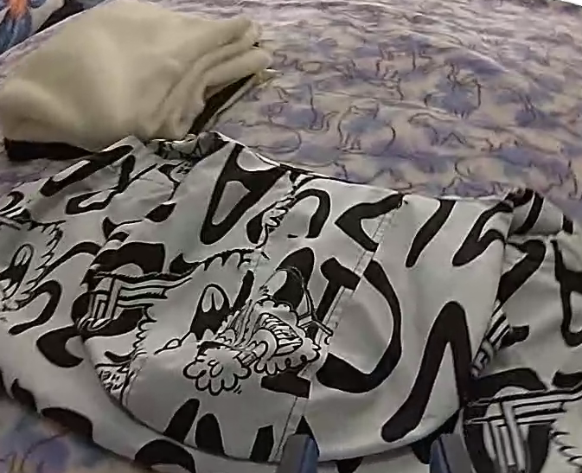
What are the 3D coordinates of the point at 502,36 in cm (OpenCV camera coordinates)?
(35.9, -36.7, 84.4)

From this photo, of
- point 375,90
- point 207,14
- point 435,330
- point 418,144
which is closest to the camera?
point 435,330

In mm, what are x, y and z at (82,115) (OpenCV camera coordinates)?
(-236, -140, 557)

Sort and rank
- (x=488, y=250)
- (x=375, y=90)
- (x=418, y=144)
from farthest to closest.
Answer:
1. (x=375, y=90)
2. (x=418, y=144)
3. (x=488, y=250)

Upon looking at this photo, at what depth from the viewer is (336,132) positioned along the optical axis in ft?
1.919

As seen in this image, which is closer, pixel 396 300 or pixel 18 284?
pixel 396 300

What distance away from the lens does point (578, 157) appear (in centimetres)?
53.0

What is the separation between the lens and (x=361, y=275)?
33.8cm

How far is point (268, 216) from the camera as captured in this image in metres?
0.399

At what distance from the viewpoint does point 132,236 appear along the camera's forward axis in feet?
1.292

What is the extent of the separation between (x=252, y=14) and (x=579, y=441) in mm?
908

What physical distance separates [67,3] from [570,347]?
1.286 meters

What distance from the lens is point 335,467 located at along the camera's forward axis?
267mm

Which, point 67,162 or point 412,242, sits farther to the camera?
point 67,162

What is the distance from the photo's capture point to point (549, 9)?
991 mm

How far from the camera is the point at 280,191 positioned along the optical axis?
43.0 cm

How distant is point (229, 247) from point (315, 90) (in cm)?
34.7

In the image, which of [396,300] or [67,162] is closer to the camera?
[396,300]

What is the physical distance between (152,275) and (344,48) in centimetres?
52.8

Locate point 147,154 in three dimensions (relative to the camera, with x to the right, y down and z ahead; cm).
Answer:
(-14.6, -8.5, 52.3)

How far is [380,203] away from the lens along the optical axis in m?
0.399

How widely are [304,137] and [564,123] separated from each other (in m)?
0.324

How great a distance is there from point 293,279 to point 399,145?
0.947 ft
